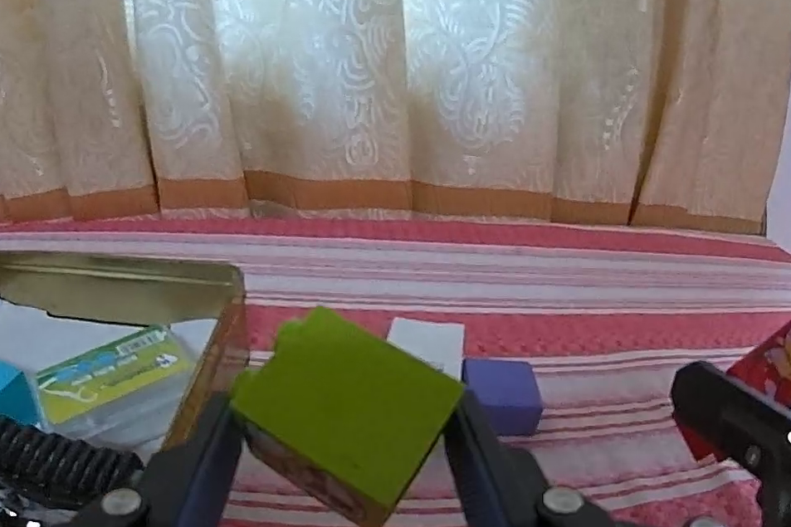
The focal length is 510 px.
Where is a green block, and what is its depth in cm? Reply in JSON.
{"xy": [349, 415], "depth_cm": 9.6}
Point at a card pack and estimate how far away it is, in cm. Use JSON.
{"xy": [116, 378], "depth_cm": 20.5}
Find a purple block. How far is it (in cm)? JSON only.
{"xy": [502, 394], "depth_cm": 23.2}
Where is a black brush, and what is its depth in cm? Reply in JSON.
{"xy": [50, 461], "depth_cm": 14.2}
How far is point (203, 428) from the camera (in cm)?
9.8
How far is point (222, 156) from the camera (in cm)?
44.6
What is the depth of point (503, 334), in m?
0.314
